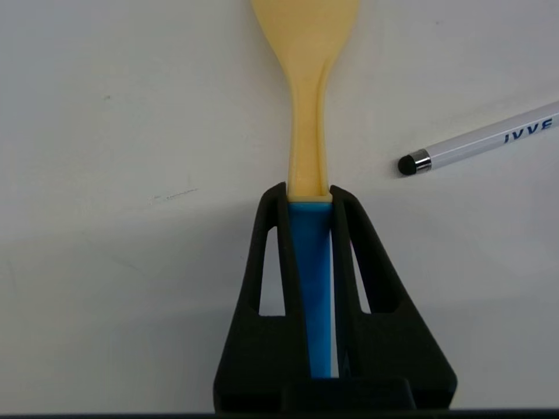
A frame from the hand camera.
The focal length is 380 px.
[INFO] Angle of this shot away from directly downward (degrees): 3
